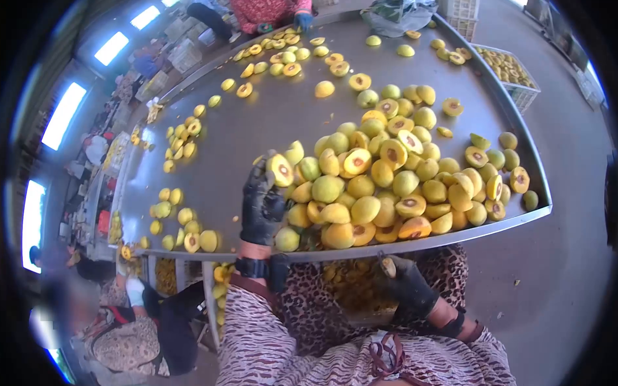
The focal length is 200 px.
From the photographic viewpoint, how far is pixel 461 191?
313mm

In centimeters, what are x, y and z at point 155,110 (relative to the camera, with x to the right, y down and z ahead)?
(-116.0, -63.2, 107.7)

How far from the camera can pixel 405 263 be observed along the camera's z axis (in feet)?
1.007

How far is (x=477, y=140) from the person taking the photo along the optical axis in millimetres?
352

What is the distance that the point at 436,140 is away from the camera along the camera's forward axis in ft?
1.458

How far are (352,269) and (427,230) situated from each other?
333 mm

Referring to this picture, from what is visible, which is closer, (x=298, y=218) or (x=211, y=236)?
(x=298, y=218)

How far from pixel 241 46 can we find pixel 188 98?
1.406ft

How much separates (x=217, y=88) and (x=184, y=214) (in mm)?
640

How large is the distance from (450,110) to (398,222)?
0.361 meters

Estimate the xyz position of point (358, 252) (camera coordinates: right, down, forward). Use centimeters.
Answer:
(9.9, 12.1, 38.5)

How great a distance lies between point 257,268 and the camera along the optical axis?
1.094ft

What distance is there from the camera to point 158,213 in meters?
0.658

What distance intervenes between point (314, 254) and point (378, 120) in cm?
35.5

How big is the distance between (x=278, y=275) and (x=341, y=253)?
140mm

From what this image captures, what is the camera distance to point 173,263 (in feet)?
2.680

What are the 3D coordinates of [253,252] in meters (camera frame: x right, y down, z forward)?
(-0.101, 0.108, 0.343)

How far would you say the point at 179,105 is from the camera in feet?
3.119

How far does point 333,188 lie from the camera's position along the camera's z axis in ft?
1.411
